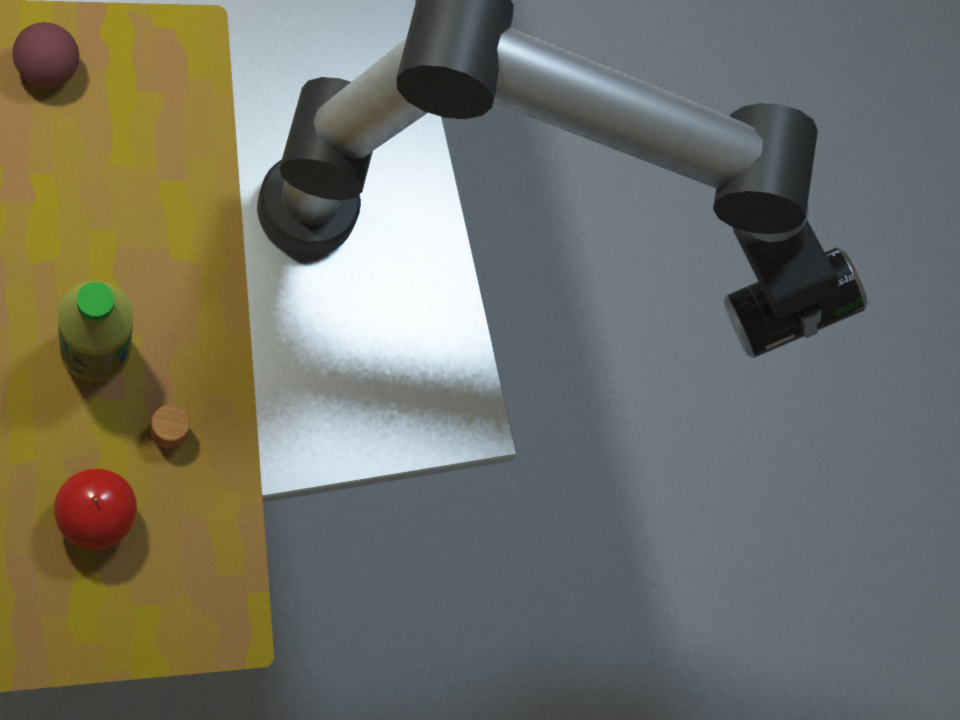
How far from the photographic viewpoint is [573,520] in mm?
2274

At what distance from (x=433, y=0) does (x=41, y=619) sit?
627 mm

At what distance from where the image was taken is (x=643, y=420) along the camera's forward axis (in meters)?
2.35

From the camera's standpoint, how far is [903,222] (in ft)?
8.48

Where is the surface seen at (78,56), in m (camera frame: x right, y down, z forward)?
(-0.379, -0.287, 1.381)

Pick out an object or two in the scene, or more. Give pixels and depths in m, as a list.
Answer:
- cylinder (170, 426): 1.306 m
- bottle (95, 330): 1.227 m

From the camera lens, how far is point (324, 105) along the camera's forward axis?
123.6 cm

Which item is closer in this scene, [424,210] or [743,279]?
[424,210]

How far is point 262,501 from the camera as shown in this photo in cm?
133.9

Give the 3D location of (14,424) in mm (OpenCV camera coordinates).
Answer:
(-416, 58, 1305)

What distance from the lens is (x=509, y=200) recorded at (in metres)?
2.41

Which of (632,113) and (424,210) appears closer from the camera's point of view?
(632,113)

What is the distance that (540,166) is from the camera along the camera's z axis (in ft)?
8.00

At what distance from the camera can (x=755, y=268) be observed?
1.31 metres

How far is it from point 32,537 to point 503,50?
596 mm

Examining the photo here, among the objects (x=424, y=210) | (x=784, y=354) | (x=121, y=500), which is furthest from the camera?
(x=784, y=354)

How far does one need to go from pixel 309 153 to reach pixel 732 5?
158.6 centimetres

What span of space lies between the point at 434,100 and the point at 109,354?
38.1 cm
